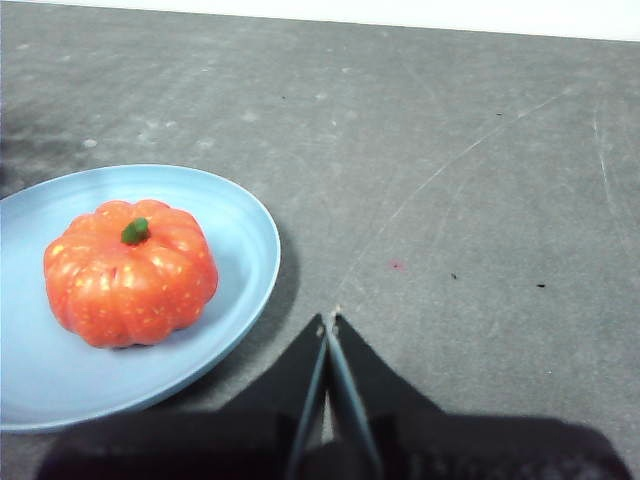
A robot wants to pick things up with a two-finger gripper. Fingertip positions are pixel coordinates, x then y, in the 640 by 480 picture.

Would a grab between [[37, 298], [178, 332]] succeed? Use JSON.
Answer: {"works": true}

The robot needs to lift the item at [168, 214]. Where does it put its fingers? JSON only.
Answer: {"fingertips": [[36, 308], [217, 245]]}

